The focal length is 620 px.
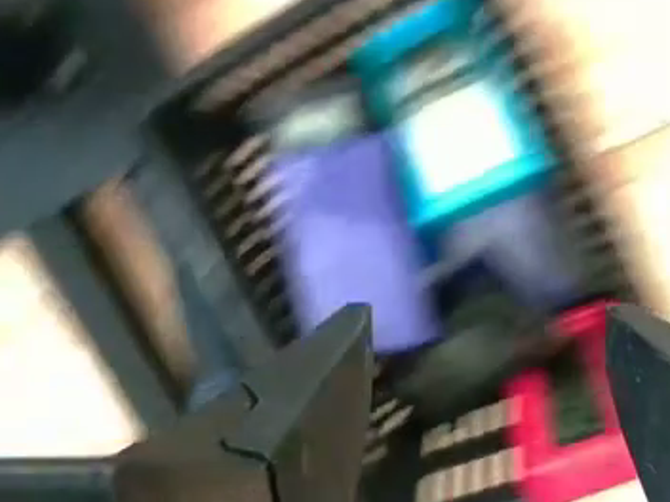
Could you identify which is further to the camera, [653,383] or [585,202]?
[585,202]

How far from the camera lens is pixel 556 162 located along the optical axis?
18.0 cm

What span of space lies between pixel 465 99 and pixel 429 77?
14mm

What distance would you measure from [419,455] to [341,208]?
8.7 centimetres

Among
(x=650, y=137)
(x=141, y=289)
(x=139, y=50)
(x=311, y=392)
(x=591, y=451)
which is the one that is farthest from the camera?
(x=141, y=289)

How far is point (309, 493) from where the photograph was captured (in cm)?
7.0

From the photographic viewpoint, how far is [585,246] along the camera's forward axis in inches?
7.27

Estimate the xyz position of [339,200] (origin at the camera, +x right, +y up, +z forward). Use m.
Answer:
(0.002, 0.015, 0.178)

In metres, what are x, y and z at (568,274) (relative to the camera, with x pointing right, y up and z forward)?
(0.071, -0.007, 0.181)

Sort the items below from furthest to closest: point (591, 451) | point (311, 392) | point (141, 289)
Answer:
point (141, 289), point (591, 451), point (311, 392)

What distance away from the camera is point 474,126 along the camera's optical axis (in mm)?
173

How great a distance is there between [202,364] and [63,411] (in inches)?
4.39

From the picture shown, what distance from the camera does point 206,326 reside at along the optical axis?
0.730 feet

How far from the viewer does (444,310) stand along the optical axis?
0.19m

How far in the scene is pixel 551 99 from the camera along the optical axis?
0.19m

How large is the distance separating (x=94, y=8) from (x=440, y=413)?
174mm

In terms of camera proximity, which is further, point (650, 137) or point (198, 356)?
point (198, 356)

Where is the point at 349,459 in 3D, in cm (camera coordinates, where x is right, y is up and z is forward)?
(0.2, -2.9, 8.7)

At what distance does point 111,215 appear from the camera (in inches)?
10.11

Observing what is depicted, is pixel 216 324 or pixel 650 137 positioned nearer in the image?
pixel 650 137

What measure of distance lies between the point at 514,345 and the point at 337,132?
85mm

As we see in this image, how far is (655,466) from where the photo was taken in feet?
0.25

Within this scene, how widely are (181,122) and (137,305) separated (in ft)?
0.32
